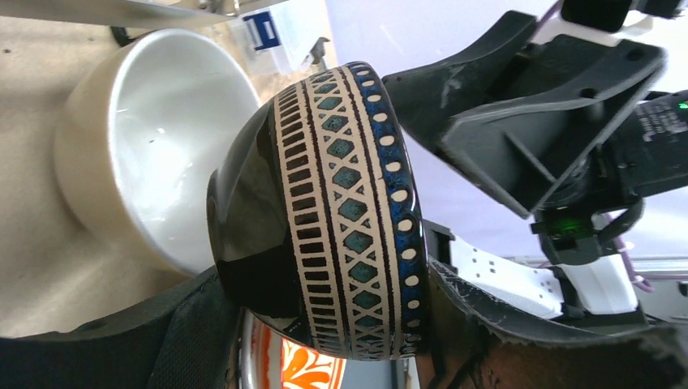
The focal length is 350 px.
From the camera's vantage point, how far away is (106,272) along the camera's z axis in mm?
172

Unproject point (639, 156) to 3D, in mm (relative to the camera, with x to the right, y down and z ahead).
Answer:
(191, -28, 227)

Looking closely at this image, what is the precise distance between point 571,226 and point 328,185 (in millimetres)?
272

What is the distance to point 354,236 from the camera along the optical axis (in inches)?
3.35

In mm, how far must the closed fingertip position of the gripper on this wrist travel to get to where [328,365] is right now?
145

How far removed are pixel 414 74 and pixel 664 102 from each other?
17.9 centimetres

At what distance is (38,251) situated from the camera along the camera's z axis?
145mm

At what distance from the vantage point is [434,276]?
0.102m

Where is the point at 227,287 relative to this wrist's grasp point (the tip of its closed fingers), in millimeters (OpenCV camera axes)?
(-30, 3, -41)

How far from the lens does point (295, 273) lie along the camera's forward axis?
0.090m

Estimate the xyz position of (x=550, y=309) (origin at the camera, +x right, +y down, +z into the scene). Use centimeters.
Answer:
(26.4, 14.7, 45.3)

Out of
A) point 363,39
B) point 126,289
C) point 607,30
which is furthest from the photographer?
point 363,39

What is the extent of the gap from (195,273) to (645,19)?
26.9 cm

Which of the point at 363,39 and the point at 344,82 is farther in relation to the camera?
the point at 363,39

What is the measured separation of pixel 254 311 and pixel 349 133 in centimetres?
6.1

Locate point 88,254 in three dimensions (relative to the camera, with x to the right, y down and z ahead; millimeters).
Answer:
(-124, 27, 164)

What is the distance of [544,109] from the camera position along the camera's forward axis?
155 mm

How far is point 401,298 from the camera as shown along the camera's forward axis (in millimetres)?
89

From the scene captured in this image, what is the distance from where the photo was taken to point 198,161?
0.725 ft

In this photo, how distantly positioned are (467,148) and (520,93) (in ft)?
0.274

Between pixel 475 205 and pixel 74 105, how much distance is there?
68.5 centimetres

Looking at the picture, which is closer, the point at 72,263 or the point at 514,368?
the point at 514,368

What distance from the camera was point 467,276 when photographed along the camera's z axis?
0.417 m

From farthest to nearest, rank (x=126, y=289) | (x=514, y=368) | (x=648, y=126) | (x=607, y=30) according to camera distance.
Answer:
(x=648, y=126) → (x=607, y=30) → (x=126, y=289) → (x=514, y=368)

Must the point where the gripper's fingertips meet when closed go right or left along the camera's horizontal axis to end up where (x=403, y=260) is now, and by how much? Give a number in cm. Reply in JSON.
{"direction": "right", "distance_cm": 2.1}

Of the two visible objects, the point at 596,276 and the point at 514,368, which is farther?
the point at 596,276

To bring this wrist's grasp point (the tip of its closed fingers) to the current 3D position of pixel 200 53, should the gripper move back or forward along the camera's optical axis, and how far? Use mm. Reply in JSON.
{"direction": "forward", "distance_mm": 20}
